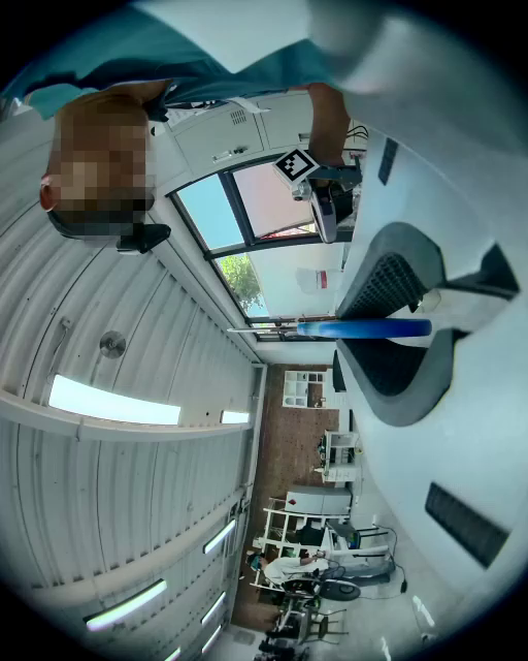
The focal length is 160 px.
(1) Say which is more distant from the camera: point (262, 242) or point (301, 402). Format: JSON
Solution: {"result": "point (301, 402)"}
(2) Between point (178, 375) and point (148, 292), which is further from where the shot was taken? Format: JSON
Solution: {"result": "point (178, 375)"}
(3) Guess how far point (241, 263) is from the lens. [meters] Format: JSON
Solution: {"result_m": 2.51}
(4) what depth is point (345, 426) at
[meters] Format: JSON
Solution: {"result_m": 4.12}
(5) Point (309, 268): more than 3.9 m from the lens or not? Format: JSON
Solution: {"result": false}
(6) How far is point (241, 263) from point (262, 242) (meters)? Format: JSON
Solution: {"result_m": 0.60}
